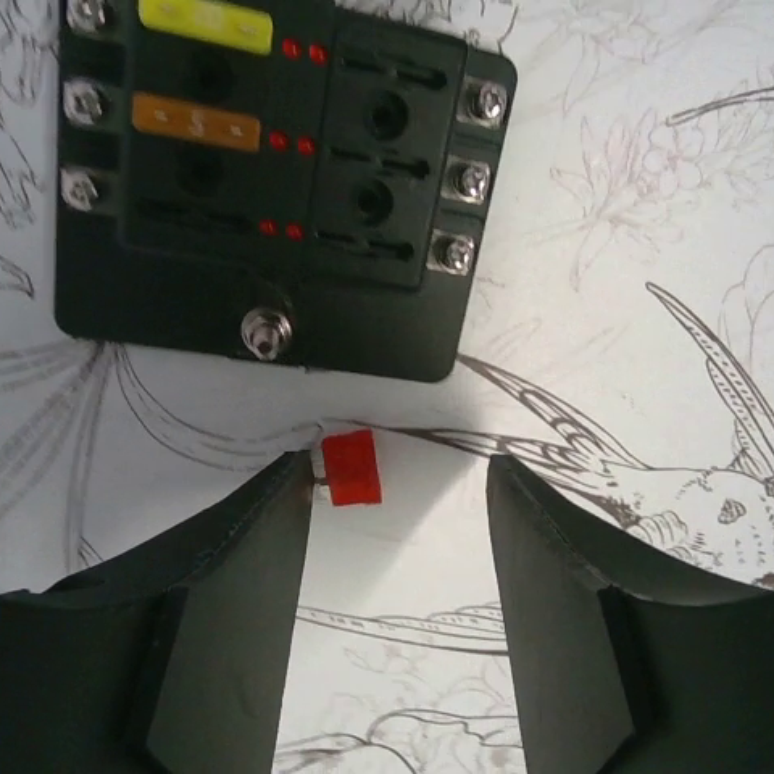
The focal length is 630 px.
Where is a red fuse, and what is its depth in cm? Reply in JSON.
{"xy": [349, 455], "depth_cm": 15.2}
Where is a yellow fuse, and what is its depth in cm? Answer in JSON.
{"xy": [220, 31], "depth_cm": 9.5}
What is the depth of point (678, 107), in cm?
14.1
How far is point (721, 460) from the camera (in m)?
0.177
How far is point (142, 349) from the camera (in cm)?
13.8
